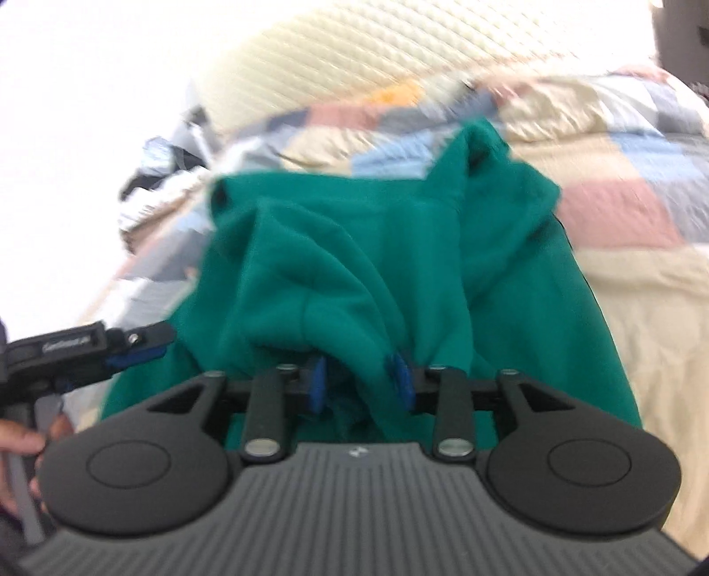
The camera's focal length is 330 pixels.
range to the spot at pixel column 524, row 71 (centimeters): 80.5
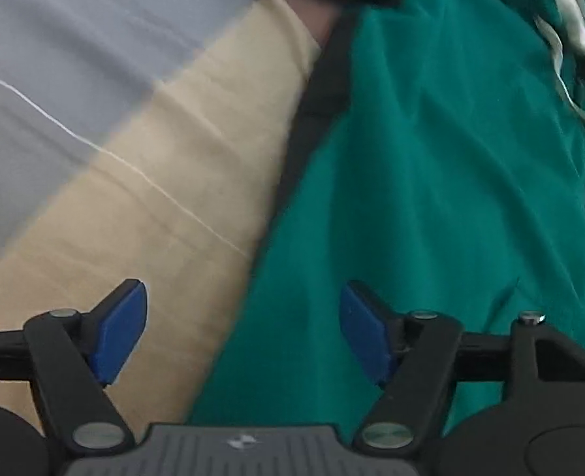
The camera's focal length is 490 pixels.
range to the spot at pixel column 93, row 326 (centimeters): 10.2
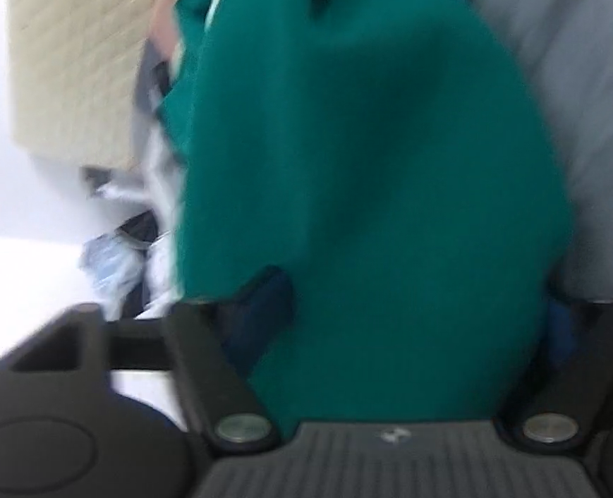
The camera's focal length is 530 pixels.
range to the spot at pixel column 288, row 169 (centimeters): 13.9
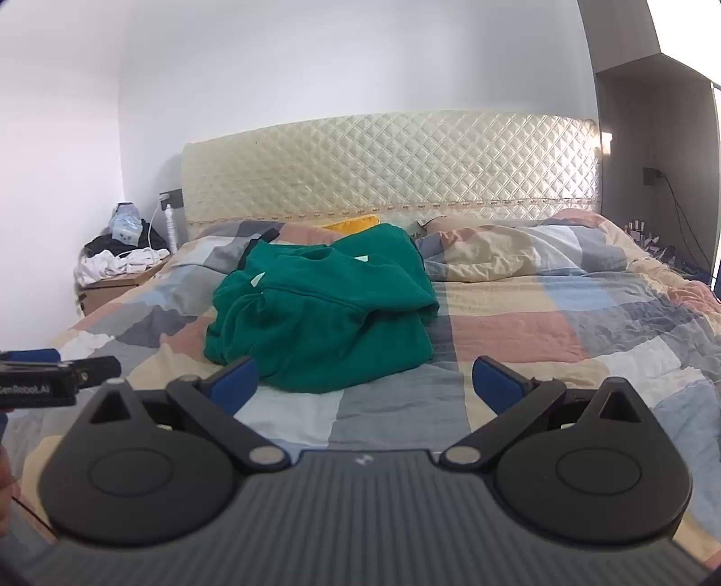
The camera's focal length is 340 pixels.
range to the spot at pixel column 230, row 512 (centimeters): 4.1
